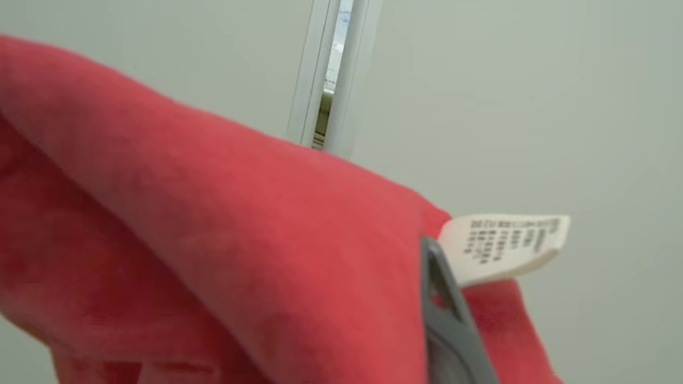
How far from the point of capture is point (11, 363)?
469mm

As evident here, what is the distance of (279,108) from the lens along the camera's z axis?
541 mm

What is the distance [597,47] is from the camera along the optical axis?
62.4 centimetres

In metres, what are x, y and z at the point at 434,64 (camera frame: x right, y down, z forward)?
(0.115, -0.158, 0.576)

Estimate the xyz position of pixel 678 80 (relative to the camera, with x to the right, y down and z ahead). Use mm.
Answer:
(519, -177, 656)

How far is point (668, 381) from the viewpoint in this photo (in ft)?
2.155

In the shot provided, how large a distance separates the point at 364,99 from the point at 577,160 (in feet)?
1.036

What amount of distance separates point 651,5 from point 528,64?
0.243m

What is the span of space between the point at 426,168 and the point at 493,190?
0.327 ft

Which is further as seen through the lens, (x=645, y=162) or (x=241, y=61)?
(x=645, y=162)

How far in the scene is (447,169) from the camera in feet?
1.902

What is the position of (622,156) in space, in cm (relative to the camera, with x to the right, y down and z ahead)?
(41.1, -5.5, 63.5)

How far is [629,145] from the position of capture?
638 mm

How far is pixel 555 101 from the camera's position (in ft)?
2.003

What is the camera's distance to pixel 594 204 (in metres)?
0.625

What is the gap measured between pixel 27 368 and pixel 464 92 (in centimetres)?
55.9

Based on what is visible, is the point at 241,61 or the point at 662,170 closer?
the point at 241,61

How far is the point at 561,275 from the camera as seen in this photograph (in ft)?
2.014

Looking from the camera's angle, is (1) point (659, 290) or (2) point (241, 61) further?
(1) point (659, 290)

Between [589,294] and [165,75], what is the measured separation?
2.003 ft

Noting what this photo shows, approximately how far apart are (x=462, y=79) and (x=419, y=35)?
0.075 m
